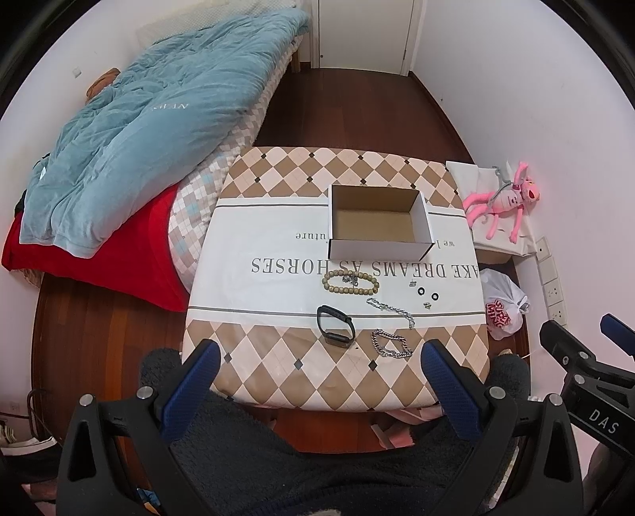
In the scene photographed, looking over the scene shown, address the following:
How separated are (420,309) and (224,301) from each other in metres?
0.354

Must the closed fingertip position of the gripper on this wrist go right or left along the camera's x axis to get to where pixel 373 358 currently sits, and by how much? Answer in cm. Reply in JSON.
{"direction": "right", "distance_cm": 8.9}

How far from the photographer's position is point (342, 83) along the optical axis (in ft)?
5.134

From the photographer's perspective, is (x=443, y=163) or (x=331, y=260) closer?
(x=331, y=260)

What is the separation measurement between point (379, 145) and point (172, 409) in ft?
4.755

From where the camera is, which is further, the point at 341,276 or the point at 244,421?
the point at 341,276

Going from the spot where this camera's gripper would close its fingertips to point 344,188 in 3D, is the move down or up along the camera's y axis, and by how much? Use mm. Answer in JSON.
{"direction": "up", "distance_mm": 186}

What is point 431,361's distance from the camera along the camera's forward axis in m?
0.098

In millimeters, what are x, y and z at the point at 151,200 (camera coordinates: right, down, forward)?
(-369, -151, 425)

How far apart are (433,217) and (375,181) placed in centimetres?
15.5

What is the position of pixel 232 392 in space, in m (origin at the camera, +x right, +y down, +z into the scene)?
(-0.144, 0.204, 0.351)

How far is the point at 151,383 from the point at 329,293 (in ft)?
1.203

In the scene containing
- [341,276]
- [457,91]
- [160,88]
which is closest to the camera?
[341,276]

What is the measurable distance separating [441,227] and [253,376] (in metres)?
0.474

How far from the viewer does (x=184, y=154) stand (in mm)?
436

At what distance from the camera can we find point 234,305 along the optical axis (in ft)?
1.349

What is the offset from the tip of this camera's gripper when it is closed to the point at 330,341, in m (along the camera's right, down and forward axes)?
(0.018, 0.083, 0.257)

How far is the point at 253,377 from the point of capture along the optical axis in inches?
14.25

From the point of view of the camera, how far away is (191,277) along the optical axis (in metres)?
0.483

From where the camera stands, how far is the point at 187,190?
47.2cm

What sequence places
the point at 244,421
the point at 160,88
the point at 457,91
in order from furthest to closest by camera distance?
the point at 457,91, the point at 160,88, the point at 244,421

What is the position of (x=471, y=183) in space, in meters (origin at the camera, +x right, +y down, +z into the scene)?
(0.651, -0.370, 0.851)

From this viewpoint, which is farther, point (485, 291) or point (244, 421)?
point (485, 291)

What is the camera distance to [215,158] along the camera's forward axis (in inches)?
21.14

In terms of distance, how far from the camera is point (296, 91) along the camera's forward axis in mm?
1497

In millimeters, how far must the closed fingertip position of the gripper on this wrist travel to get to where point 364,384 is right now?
283

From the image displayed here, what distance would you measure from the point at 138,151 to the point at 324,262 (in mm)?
464
